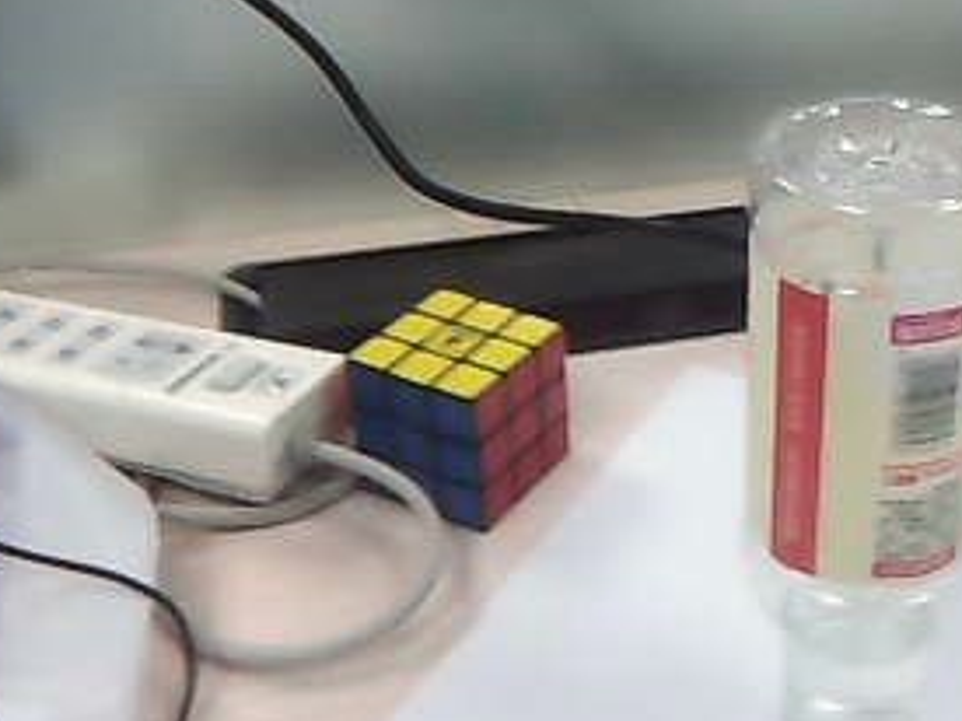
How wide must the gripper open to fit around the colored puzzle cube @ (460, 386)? Approximately 79mm.
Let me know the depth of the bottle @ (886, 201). Approximately 357mm.
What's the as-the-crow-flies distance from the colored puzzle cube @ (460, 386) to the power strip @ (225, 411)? Approximately 85mm.
